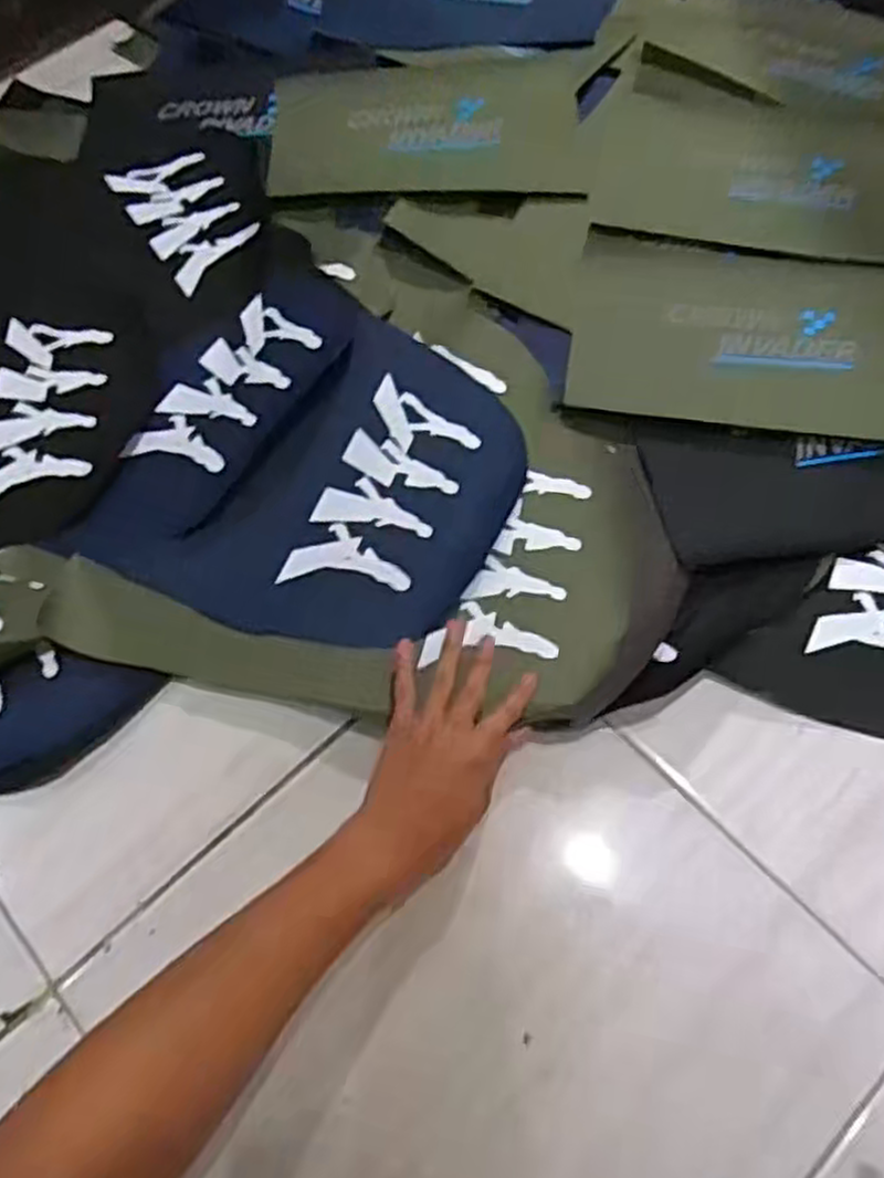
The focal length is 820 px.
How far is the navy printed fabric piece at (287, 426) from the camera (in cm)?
68.7
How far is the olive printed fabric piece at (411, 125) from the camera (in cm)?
85.4
